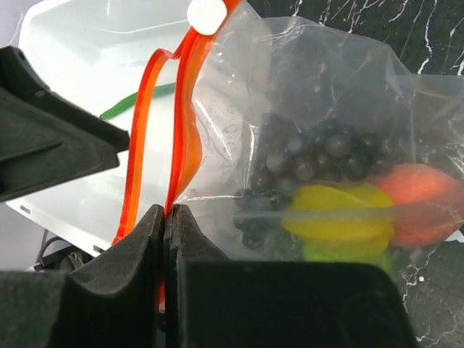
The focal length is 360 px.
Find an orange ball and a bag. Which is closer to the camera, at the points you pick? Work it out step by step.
Orange ball: at (431, 199), depth: about 28.7 cm
Bag: at (344, 154), depth: about 31.6 cm
Compare the depths: 28.7 < 31.6
Closer to the camera: orange ball
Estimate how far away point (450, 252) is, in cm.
29.1
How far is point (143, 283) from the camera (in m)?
0.08
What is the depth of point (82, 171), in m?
0.21
